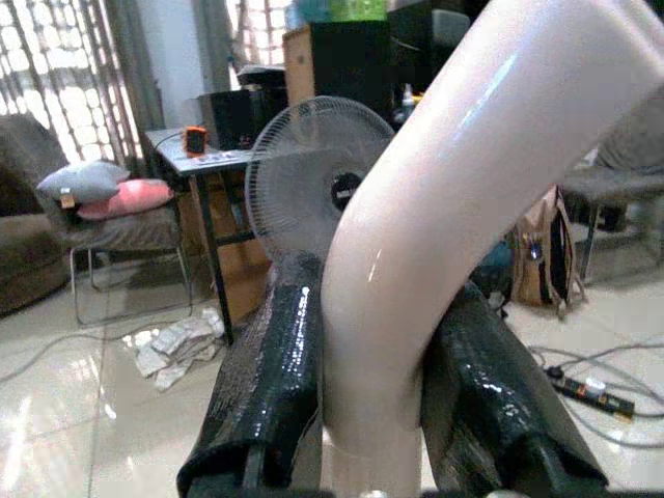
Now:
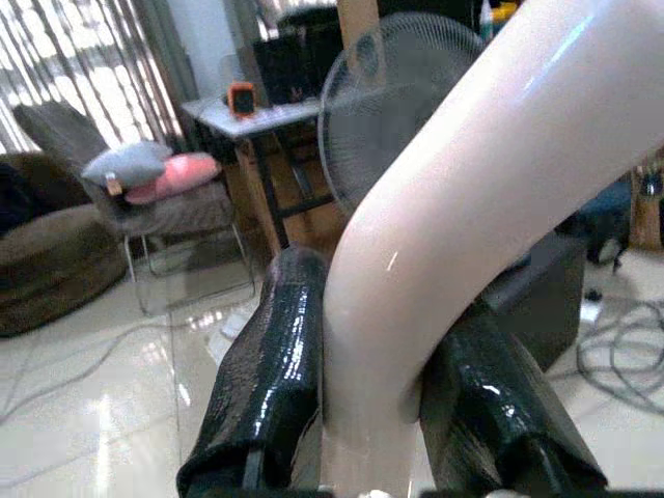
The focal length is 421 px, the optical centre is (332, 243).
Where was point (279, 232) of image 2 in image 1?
[215, 260]
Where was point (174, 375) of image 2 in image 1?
[100, 384]
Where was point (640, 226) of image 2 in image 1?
[526, 285]
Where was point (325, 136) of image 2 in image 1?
[252, 183]
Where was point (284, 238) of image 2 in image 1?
[218, 265]
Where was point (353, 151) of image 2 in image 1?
[276, 197]
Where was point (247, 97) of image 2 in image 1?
[199, 138]
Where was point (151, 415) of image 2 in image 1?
[71, 422]
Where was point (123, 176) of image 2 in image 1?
[78, 192]
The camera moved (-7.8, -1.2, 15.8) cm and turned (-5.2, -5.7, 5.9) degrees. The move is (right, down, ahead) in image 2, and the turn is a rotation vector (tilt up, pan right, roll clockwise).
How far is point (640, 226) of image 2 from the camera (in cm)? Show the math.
In image 1: (526, 285)
Lens distortion: small
Without the rotation = (526, 285) rotated by (5.2, 5.7, -5.9) degrees = (580, 225)
Disparity in x = 580 − 640 = -60 px
Pixels from centre = 580 − 332 = 248 px
Depth = (focal length × move right − pixels from centre × move ahead) ÷ disparity = (421 × (-7.8) − 248 × 15.8) ÷ (-60) = (-3283.8 − 3918.4) ÷ (-60) = -7202.2 ÷ (-60) = 120.0 cm
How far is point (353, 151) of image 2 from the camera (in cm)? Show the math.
In image 1: (276, 197)
Lens distortion: small
Without the rotation = (276, 197) rotated by (5.2, 5.7, -5.9) degrees = (311, 162)
Disparity in x = 311 − 353 = -42 px
Pixels from centre = 311 − 332 = -21 px
Depth = (focal length × move right − pixels from centre × move ahead) ÷ disparity = (421 × (-7.8) − (-21) × 15.8) ÷ (-42) = (-3283.8 − (-331.8)) ÷ (-42) = -2952 ÷ (-42) = 70.3 cm
